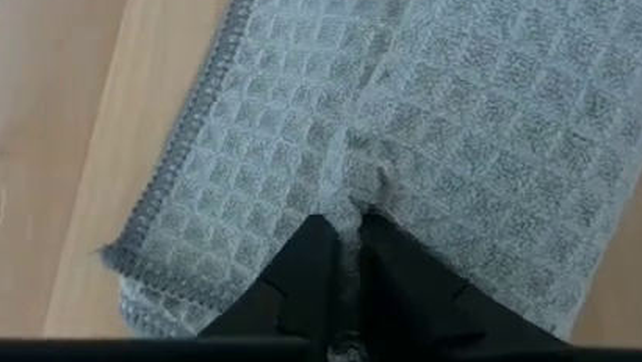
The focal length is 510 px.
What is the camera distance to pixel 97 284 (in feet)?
0.391

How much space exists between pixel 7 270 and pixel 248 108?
0.243 ft

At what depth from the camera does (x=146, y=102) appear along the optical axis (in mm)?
117

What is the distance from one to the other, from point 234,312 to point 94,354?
3.1 centimetres

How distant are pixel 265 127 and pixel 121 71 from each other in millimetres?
39

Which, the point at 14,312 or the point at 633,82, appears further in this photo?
the point at 14,312

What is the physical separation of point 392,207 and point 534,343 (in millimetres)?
40

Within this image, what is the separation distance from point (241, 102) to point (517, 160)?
0.058 meters

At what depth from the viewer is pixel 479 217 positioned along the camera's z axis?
9.2 cm

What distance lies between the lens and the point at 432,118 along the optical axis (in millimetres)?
93

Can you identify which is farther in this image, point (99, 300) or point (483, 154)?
point (99, 300)

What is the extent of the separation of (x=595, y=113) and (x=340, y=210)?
4.8 cm

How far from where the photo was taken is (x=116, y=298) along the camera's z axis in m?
0.119

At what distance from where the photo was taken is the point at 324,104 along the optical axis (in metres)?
0.107

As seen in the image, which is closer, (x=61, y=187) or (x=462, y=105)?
(x=462, y=105)

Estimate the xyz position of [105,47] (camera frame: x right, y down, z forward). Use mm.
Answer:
(-52, -32, 119)

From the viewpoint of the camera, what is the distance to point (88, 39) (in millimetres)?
119

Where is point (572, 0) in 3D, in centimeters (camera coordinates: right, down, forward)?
(4.4, -3.2, 8.9)

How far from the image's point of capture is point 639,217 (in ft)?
0.299

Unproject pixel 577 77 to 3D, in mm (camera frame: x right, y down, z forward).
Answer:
(45, -18, 89)

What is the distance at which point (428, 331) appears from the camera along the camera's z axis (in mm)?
62
